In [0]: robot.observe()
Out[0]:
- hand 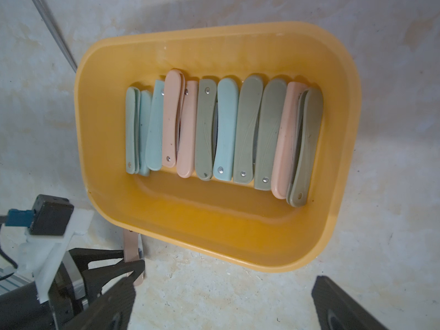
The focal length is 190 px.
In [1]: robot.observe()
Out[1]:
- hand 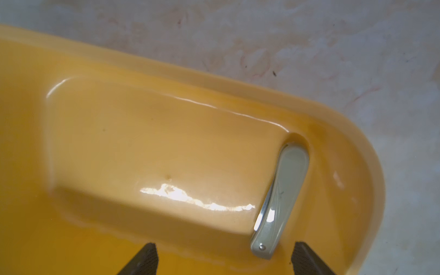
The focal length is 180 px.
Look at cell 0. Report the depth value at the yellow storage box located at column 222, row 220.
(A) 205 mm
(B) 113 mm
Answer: (A) 205 mm
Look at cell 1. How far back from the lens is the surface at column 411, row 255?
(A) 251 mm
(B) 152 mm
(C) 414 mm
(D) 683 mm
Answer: (B) 152 mm
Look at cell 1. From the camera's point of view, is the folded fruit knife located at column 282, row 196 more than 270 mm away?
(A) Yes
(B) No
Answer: (B) No
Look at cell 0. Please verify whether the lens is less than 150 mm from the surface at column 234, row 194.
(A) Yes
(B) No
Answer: (B) No
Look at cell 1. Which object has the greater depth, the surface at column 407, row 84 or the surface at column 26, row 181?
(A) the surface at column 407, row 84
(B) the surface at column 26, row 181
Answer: (B) the surface at column 26, row 181
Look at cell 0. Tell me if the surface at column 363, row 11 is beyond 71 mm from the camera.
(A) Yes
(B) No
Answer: (A) Yes
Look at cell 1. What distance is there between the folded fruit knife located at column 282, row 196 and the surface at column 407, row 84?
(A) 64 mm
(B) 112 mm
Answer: (B) 112 mm
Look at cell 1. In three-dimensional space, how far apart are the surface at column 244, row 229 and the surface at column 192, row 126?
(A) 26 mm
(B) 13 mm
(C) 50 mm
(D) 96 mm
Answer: (D) 96 mm
